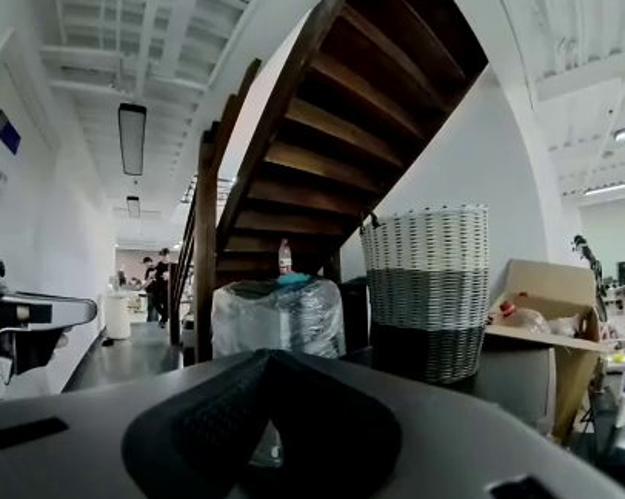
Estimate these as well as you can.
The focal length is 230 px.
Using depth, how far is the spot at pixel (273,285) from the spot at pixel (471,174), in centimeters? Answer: 158.9 centimeters
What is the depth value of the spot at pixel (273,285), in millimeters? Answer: 1073 millimeters
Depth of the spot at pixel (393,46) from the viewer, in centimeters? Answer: 106.1 centimeters
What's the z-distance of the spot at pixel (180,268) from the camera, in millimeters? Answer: 2771 millimeters
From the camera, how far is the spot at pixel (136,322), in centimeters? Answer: 418.8 centimeters
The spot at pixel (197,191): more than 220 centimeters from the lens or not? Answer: no
